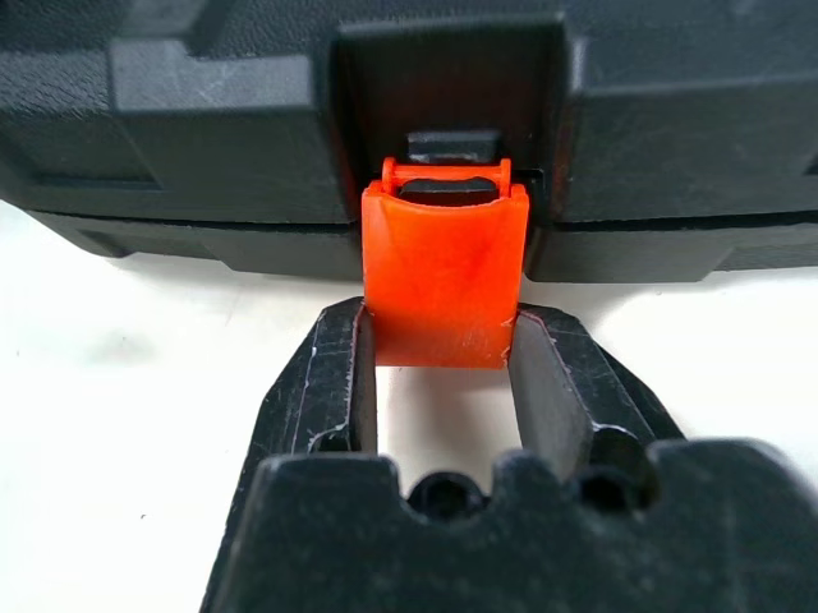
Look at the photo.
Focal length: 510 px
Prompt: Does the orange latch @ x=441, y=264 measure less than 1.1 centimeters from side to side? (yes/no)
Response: no

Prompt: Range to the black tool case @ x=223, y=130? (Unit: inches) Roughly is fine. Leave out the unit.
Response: 3

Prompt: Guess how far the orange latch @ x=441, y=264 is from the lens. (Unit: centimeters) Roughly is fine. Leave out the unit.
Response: 9

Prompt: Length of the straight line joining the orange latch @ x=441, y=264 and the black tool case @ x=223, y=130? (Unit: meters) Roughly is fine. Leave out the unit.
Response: 0.04

